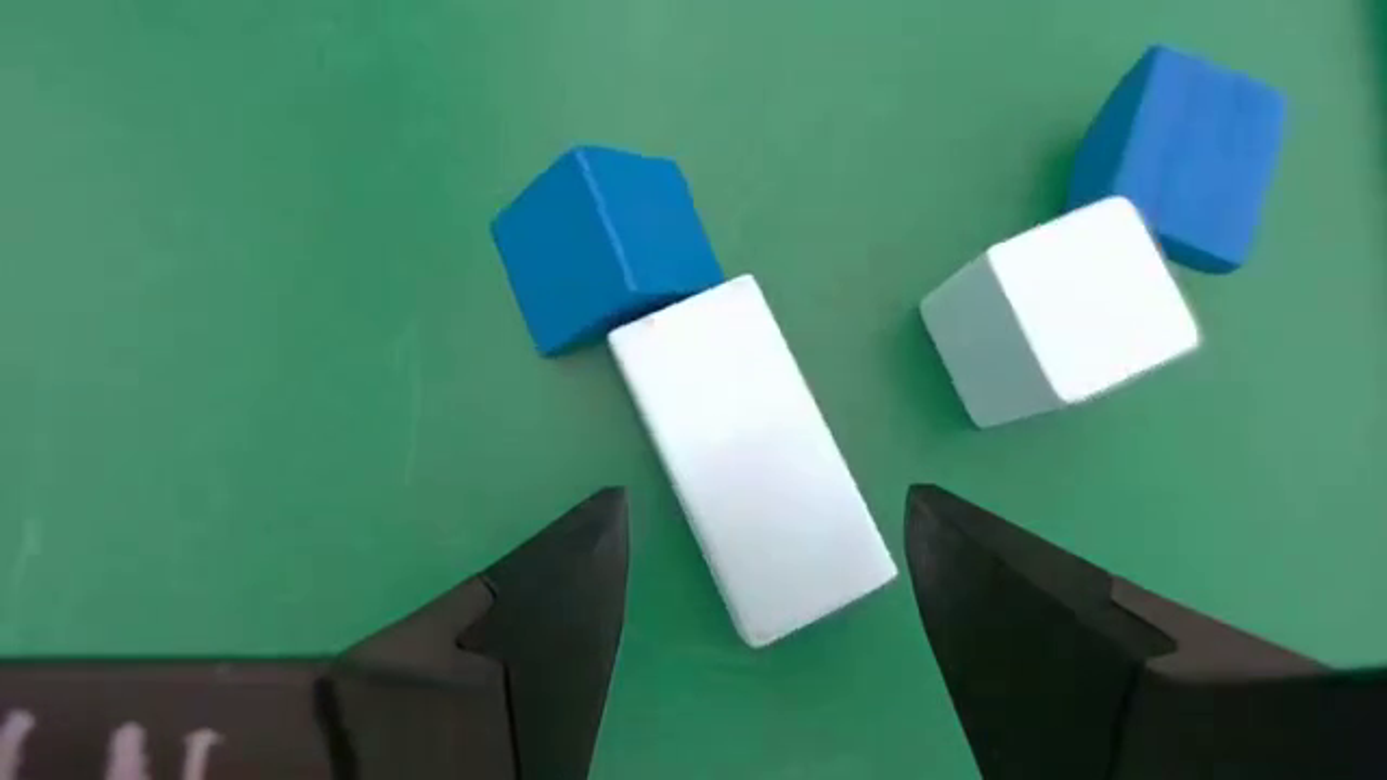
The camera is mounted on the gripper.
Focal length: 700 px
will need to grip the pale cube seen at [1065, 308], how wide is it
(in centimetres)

2.9 centimetres

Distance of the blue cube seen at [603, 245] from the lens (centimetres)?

11.9 centimetres

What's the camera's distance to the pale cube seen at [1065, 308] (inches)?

4.4 inches

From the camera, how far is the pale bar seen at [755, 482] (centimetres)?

11.8 centimetres

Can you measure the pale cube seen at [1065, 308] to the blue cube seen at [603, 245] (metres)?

0.076 metres

